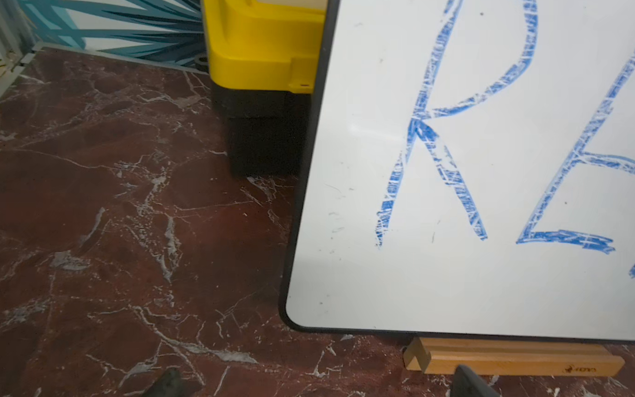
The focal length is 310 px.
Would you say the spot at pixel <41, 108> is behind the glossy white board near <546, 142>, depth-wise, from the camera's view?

Yes.

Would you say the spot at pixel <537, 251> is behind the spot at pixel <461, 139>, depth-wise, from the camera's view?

Yes.

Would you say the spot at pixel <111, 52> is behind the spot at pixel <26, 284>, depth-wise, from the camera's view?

Yes.

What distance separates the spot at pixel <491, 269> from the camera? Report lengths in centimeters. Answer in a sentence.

I'd estimate 23.6cm.

